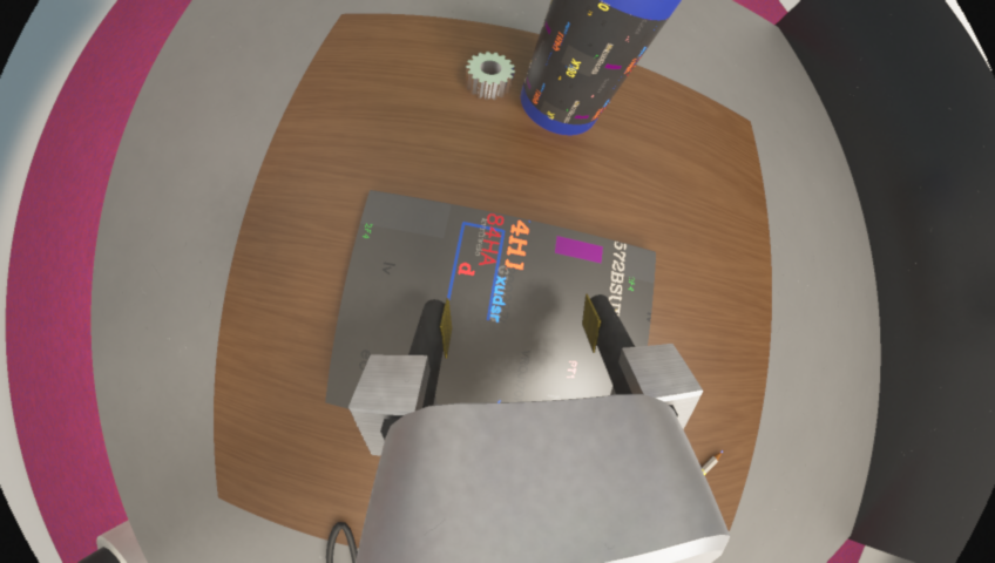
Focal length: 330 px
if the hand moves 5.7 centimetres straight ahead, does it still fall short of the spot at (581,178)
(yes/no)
yes
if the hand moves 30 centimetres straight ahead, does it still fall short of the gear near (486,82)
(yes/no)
no
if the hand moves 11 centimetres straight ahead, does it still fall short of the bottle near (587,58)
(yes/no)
no
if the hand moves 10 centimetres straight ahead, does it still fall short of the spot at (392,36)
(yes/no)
yes
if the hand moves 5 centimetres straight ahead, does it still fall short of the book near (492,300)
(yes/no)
no
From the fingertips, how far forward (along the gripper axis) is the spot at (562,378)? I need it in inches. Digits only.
0.2
